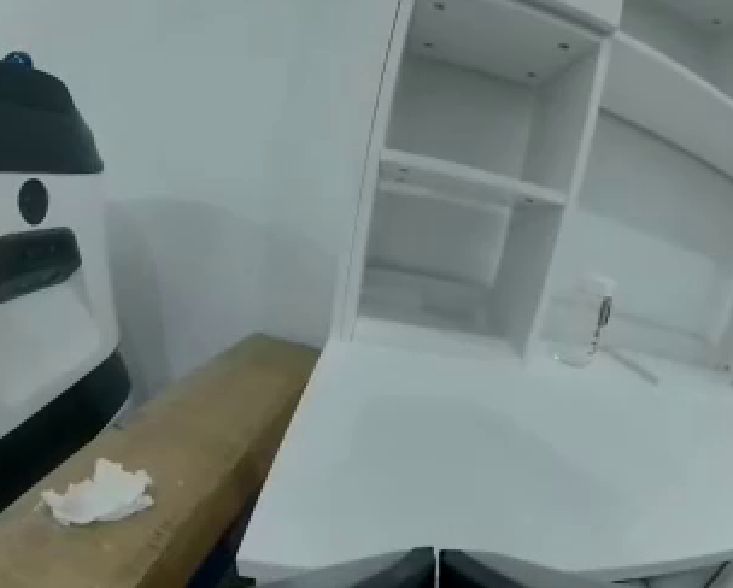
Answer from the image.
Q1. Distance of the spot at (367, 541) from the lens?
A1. 180mm

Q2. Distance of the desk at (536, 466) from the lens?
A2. 264mm

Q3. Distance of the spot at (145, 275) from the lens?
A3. 805mm

